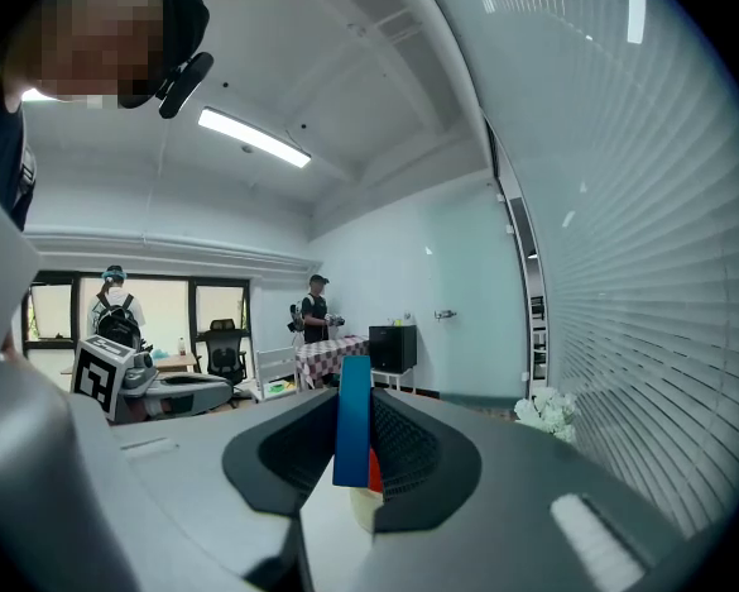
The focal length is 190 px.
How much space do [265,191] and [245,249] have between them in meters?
1.39

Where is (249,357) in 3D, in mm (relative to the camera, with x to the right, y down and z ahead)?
(-1990, 1032, 2741)

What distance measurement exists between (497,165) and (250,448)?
2315 mm

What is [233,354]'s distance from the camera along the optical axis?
218.9 centimetres

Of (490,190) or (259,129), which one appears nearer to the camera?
(259,129)

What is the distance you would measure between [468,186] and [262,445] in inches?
97.38

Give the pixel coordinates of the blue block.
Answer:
[354,419]

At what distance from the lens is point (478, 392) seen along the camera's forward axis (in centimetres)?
175.4

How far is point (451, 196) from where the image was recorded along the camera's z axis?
195.1 cm

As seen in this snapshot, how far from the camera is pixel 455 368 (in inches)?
75.66

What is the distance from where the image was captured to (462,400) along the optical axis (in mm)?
1841

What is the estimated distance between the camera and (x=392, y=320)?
2325 mm

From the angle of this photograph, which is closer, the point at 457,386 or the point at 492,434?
the point at 492,434

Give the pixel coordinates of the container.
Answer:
(365, 507)

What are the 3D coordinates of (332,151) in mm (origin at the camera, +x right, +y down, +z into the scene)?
(-521, -2159, 2388)

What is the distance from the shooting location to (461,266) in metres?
1.90

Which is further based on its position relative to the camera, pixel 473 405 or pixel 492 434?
pixel 473 405

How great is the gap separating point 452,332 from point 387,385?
1188mm

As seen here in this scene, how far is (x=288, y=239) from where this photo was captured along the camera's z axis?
125.66 inches
